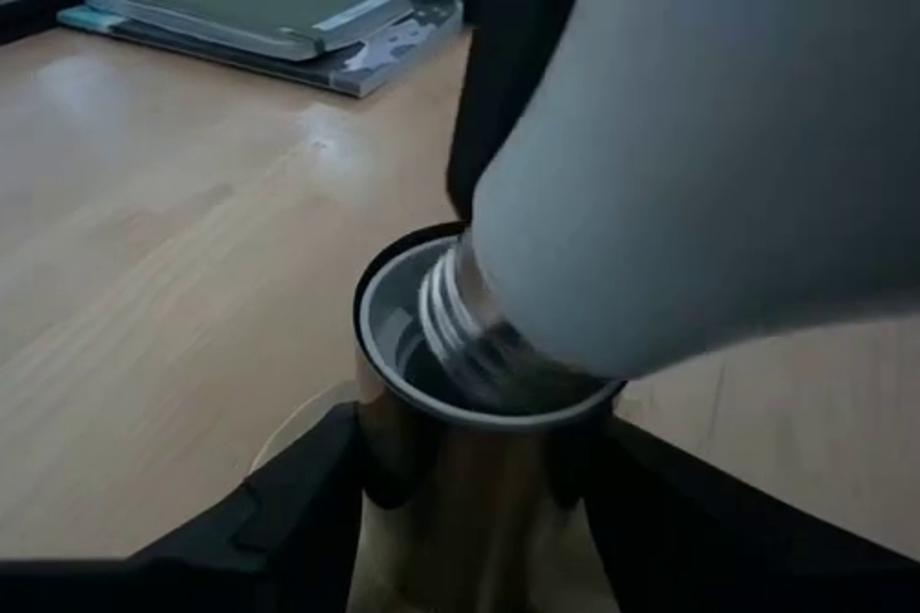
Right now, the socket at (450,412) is 0.038 m from the gripper tips.
